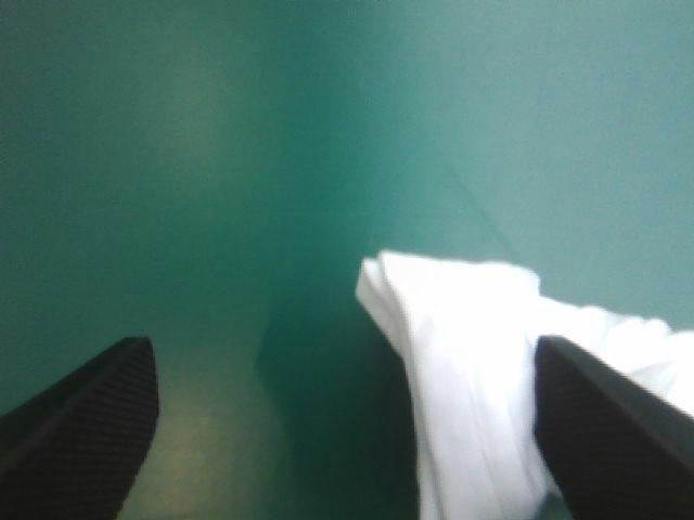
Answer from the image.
### In the wrist camera's image, what's the vertical gap between the cloth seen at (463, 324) and the gripper's pointing direction?
Moving 0.010 m up aligns it.

### Looking at the image, is the cloth situated on the gripper's left or right?
The cloth? right.

